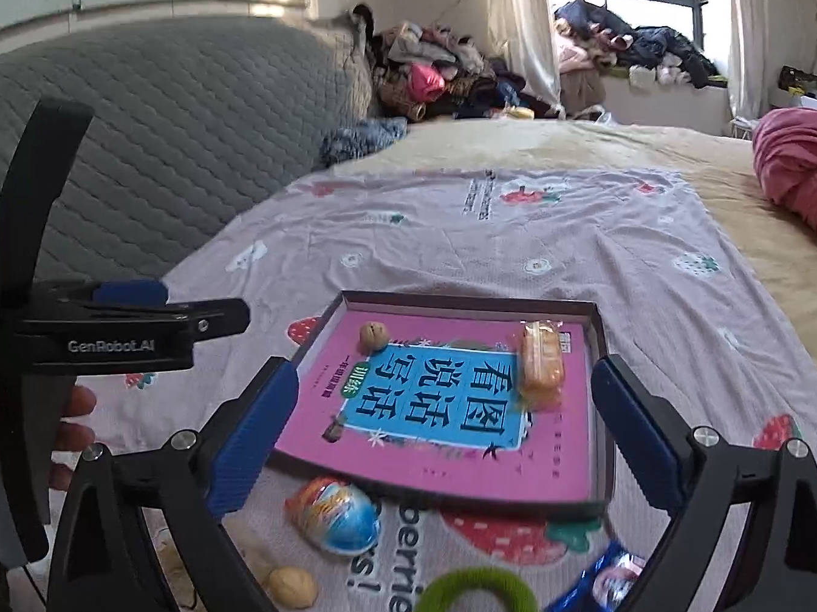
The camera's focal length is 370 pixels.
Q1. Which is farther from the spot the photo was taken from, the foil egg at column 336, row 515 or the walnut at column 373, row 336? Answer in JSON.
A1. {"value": "walnut"}

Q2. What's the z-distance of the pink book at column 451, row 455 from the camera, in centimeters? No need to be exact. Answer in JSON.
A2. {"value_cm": 27}

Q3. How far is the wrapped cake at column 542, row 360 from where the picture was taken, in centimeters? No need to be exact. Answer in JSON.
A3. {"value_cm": 32}

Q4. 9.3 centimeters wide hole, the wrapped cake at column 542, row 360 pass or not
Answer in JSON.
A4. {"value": true}

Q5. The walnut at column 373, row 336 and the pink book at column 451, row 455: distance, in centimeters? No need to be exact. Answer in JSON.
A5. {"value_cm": 15}

